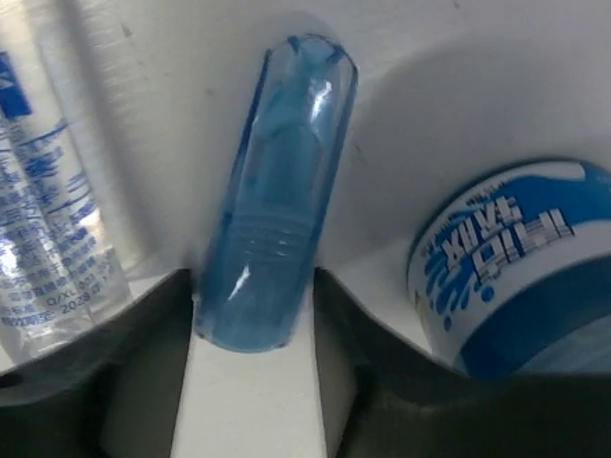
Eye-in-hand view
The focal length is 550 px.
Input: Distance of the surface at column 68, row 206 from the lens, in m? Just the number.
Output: 0.11
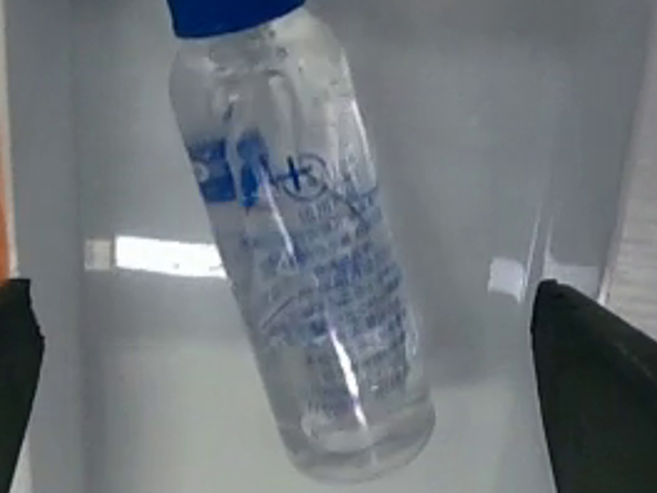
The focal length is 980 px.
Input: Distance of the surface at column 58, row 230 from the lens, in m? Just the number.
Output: 0.20
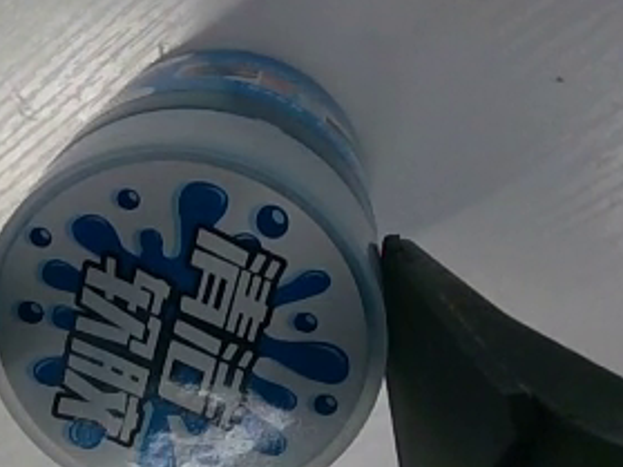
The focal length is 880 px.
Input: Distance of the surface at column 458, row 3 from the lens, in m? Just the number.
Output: 0.18
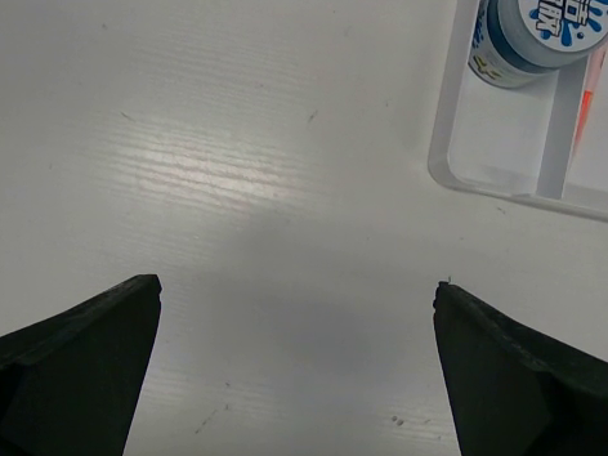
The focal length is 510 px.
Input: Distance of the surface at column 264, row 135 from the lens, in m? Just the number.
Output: 0.33
